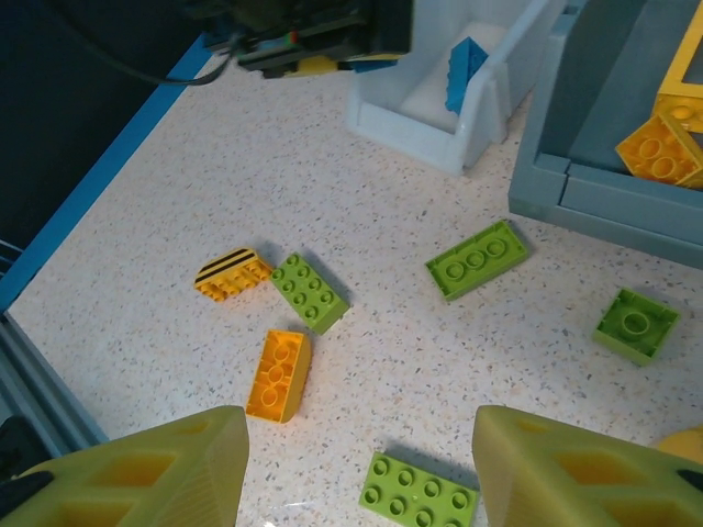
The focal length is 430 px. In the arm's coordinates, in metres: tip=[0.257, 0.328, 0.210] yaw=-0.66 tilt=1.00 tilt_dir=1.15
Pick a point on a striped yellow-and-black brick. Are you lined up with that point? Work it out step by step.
Striped yellow-and-black brick: at (231, 272)
Where the gripper would land if lowered vertically: (475, 473)
Error right in the image: about -0.171 m
Error up in the image: about 0.152 m
Image right, in the arm's axes = (cos(yaw), sin(yaw)) = (cos(-0.66), sin(-0.66)) = (0.790, -0.613)
Image up, in the arm's axes = (-sin(yaw), cos(yaw)) = (0.613, 0.790)
Move = error right * image right + error up * image up = -0.171 * (0.790, -0.613) + 0.152 * (0.613, 0.790) = (-0.042, 0.225) m
New position = tip + move = (0.257, 0.328) + (-0.042, 0.225) = (0.215, 0.553) m
Length of the move = sqrt((-0.042)^2 + 0.225^2) = 0.229 m
Lined up (within 0.02 m)? 0.229 >= 0.02, so no
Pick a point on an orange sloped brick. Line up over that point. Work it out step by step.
Orange sloped brick: at (277, 376)
Where the gripper would land if lowered vertically: (475, 473)
Error right in the image: about -0.131 m
Error up in the image: about 0.068 m
Image right, in the arm's axes = (cos(yaw), sin(yaw)) = (cos(-0.66), sin(-0.66)) = (0.790, -0.613)
Image up, in the arm's axes = (-sin(yaw), cos(yaw)) = (0.613, 0.790)
Move = error right * image right + error up * image up = -0.131 * (0.790, -0.613) + 0.068 * (0.613, 0.790) = (-0.062, 0.134) m
New position = tip + move = (0.257, 0.328) + (-0.062, 0.134) = (0.195, 0.462) m
Length of the move = sqrt((-0.062)^2 + 0.134^2) = 0.148 m
Already lined up (within 0.02 m)? 0.148 >= 0.02, so no
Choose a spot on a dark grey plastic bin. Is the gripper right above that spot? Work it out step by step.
Dark grey plastic bin: at (615, 187)
Where the gripper would land if lowered vertically: (475, 473)
Error right in the image: about 0.102 m
Error up in the image: about 0.138 m
Image right, in the arm's axes = (cos(yaw), sin(yaw)) = (cos(-0.66), sin(-0.66)) = (0.790, -0.613)
Image up, in the arm's axes = (-sin(yaw), cos(yaw)) = (0.613, 0.790)
Move = error right * image right + error up * image up = 0.102 * (0.790, -0.613) + 0.138 * (0.613, 0.790) = (0.165, 0.046) m
New position = tip + move = (0.257, 0.328) + (0.165, 0.046) = (0.422, 0.374) m
Length of the move = sqrt(0.165^2 + 0.046^2) = 0.171 m
Lined up (within 0.02 m)? 0.171 >= 0.02, so no
